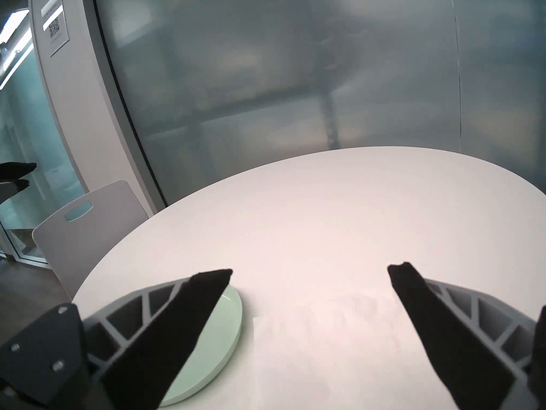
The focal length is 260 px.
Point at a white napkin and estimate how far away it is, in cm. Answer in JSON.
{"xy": [353, 398], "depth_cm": 21.7}
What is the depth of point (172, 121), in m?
1.14
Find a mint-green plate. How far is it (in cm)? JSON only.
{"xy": [217, 341], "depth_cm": 29.6}
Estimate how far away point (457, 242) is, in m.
0.37
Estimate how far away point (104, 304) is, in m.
0.41
